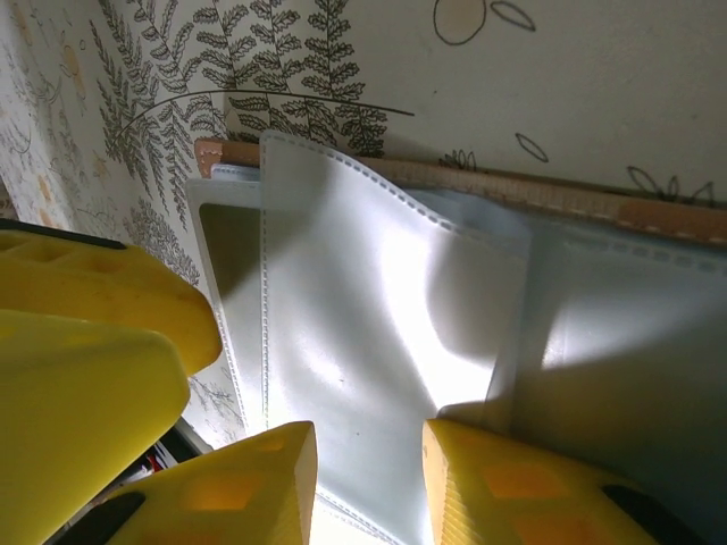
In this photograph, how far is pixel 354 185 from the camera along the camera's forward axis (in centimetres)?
7.8

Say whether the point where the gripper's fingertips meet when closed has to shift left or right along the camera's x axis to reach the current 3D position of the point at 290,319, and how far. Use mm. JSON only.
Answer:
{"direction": "left", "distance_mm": 20}

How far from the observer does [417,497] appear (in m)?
0.106

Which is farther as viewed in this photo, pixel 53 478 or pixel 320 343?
pixel 320 343

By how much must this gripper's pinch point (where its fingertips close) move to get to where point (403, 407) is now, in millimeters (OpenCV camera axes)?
(7, -7, 2)

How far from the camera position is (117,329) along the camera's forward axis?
73 mm

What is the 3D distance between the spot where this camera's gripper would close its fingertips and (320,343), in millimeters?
26

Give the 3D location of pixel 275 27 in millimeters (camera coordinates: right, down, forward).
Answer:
(-18, -49, 89)

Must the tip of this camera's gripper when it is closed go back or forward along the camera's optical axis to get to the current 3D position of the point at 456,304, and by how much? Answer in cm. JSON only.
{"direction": "back", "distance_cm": 1.9}

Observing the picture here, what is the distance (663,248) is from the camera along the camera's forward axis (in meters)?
0.053

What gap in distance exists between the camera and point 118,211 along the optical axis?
20.5 centimetres

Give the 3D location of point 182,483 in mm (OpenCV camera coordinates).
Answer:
(-28, 32, 66)

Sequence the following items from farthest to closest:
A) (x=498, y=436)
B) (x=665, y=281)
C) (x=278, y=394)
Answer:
(x=278, y=394) → (x=498, y=436) → (x=665, y=281)

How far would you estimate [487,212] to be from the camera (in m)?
0.067

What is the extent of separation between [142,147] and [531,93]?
143 millimetres

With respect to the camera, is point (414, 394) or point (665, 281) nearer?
point (665, 281)

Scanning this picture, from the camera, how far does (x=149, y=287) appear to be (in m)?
0.094

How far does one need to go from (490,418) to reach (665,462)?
0.027 meters

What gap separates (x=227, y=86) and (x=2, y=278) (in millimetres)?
65

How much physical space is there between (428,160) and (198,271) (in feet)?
0.384

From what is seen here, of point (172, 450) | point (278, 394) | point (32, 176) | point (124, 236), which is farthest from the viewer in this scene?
point (32, 176)

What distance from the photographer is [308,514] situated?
82 mm

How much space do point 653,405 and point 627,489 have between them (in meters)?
0.012

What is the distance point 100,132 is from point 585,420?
0.665ft

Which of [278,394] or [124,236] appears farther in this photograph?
[124,236]

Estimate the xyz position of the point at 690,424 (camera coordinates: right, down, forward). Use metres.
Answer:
(0.043, 0.020, 0.058)

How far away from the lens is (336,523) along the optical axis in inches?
5.85
